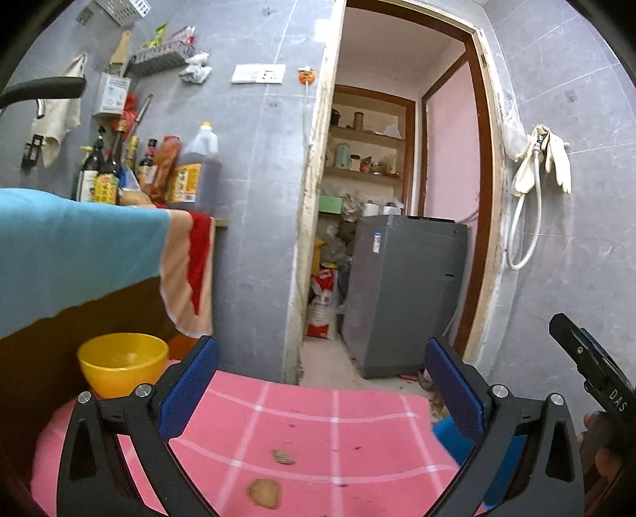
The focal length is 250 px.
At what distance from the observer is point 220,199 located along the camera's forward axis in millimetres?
649

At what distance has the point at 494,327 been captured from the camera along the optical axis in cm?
76.1

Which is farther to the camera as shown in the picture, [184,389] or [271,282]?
[271,282]

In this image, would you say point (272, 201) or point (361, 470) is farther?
point (272, 201)

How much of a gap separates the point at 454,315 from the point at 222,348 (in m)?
1.11

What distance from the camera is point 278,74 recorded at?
1.943ft

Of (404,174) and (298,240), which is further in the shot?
(404,174)

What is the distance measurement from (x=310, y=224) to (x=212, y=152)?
338 millimetres

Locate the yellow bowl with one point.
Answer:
(123, 362)

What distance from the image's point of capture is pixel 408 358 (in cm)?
118.2

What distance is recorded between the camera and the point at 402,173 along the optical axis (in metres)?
1.90

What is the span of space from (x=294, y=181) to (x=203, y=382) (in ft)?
2.11

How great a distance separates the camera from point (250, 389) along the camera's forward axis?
1.063 feet

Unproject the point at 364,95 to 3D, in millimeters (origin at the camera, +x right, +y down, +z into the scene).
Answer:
(394, -1508, 1723)

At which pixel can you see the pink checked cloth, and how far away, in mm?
(318, 421), 280 mm

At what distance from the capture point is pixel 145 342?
290mm

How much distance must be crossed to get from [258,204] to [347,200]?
52.60 inches

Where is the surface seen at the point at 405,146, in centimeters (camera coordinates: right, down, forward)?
(74.3, -104.2, 182.3)

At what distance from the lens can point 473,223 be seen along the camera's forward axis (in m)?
1.09
